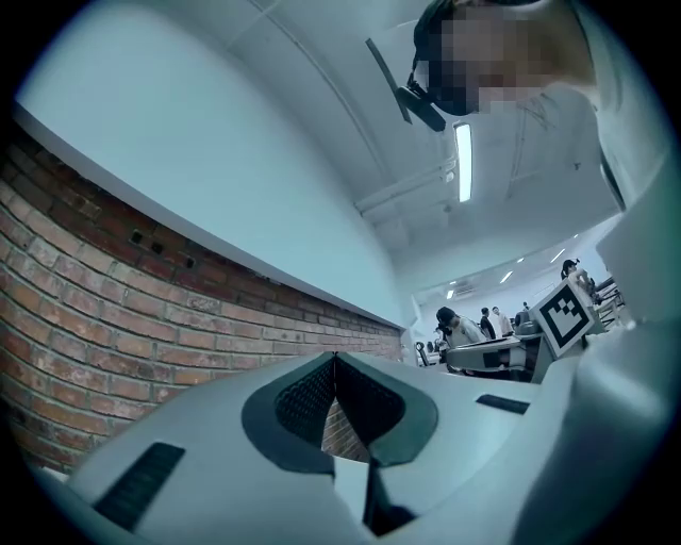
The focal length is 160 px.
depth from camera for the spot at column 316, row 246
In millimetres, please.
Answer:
913
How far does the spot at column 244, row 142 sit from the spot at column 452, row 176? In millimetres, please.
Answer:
2236
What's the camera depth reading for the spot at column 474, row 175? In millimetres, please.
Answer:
2088
